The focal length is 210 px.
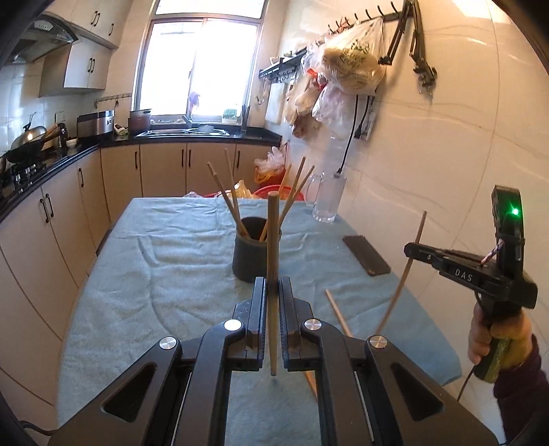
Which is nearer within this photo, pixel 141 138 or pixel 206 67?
pixel 141 138

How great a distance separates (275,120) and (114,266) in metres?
1.608

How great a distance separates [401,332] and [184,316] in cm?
39.7

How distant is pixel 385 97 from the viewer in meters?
0.573

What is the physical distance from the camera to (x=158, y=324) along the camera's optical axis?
0.266 m

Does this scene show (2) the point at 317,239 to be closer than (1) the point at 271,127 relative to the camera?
Yes

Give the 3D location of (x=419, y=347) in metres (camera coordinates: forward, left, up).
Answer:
(0.287, -0.284, -0.229)

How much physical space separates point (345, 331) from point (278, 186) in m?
0.948

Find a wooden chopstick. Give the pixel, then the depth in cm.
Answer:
(273,233), 10.8 cm

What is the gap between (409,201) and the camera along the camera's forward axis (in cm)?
55.3

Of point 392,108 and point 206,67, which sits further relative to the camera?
point 206,67

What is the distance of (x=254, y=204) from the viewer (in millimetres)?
685

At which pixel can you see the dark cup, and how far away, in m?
[254,260], 0.361 m

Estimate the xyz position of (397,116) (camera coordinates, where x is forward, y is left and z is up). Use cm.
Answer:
(54.3, -41.8, 37.8)

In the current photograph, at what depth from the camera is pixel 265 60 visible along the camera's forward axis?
156.7 cm

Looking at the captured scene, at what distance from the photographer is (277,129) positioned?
1594 mm

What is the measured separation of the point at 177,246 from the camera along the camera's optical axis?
0.433 m

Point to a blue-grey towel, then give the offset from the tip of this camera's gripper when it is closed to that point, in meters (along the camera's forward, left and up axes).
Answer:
(154, 274), offset (0.219, 0.224, -0.052)

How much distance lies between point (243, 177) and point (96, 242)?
4.216 ft

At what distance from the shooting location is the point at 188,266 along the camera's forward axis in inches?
15.34
